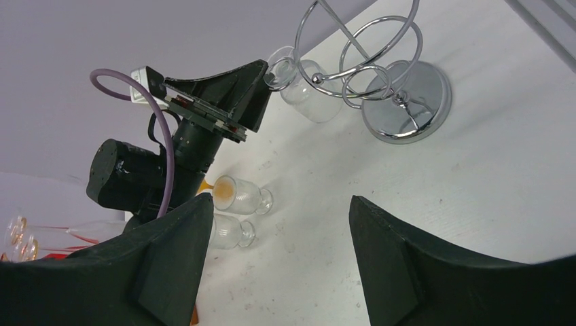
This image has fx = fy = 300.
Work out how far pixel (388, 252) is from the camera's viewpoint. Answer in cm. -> 9.4 cm
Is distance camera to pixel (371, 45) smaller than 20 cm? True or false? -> false
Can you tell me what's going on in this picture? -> A black robot arm is holding a clear glass by a curved metal stand on a pale surface, with more glasses lying nearby, as seen from between two dark gripper fingers.
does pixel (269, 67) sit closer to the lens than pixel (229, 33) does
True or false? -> true
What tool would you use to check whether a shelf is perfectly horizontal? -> A spirit level
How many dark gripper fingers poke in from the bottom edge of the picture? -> There are two dark fingers at the bottom edge.
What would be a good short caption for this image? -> A robot arm handles a glass beside a shiny wire stand.
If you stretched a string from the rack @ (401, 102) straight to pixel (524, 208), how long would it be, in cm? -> 22.9 cm
